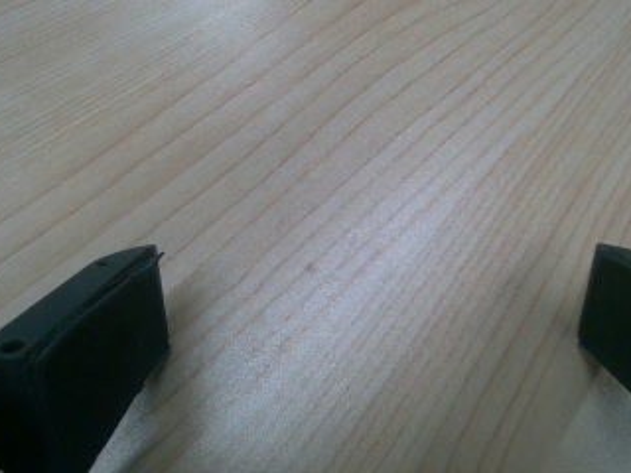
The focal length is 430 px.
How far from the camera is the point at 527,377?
0.298 feet

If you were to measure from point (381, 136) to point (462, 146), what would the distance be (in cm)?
2.3

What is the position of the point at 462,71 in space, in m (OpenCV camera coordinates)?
(0.046, -0.051, 0.131)

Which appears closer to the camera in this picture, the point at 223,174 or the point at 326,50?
the point at 223,174

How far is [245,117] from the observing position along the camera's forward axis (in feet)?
0.41

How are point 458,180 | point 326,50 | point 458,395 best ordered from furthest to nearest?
point 326,50
point 458,180
point 458,395

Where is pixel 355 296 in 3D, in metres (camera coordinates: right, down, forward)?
(0.009, 0.014, 0.100)

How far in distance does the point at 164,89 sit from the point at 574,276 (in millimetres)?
125

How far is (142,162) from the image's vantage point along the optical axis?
0.12m

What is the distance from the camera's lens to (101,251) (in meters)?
0.11

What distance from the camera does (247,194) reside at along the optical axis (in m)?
0.11

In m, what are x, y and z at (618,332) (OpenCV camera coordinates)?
(0.054, 0.017, 0.075)

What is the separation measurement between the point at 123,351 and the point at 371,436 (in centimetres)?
5.1

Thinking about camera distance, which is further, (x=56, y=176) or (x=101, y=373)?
(x=56, y=176)

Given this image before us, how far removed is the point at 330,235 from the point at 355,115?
40mm

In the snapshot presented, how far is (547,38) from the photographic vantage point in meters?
0.14

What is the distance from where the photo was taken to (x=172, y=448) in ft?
0.28

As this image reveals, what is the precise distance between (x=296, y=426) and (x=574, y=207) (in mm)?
88

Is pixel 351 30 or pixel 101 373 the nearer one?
pixel 101 373

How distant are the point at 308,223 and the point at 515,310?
53 millimetres

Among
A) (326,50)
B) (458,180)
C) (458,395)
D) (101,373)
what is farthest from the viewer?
(326,50)

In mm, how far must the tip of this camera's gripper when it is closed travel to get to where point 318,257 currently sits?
15

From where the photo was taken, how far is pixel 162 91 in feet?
0.43

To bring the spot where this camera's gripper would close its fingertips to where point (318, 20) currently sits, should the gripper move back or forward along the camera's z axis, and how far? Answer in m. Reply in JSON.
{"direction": "forward", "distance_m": 0.030}

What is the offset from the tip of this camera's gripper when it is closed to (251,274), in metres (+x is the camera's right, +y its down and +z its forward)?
(-0.029, 0.003, -0.009)

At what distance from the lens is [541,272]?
10.1 centimetres

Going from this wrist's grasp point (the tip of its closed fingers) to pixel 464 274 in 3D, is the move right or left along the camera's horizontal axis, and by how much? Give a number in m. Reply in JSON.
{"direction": "right", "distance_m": 0.022}
